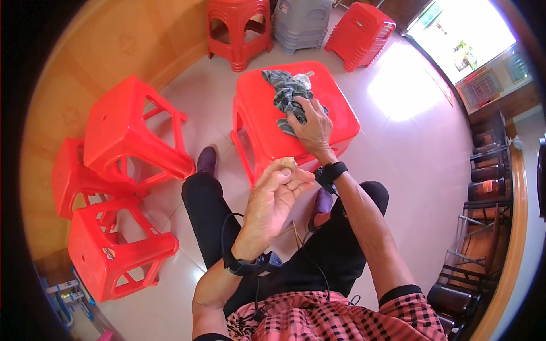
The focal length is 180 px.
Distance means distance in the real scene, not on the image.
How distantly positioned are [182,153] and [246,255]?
0.608 m

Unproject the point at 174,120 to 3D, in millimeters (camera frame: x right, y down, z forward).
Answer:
(-507, -260, 646)

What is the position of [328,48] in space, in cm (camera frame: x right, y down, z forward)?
(31.8, -97.5, 102.3)

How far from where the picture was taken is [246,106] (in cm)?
40.3

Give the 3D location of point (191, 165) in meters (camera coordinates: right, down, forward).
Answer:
(-0.433, -0.056, 0.719)

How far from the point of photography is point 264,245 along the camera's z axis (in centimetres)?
25.1

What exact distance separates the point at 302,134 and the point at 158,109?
2.195 feet

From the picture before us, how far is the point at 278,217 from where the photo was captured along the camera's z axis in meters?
0.260

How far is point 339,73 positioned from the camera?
1.109m

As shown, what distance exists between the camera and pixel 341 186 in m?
0.345

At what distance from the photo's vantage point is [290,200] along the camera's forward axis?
0.916 ft

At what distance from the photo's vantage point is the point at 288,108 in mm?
358

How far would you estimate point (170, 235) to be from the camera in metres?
0.648

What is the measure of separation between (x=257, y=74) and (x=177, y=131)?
474 mm

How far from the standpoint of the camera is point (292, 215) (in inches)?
32.77
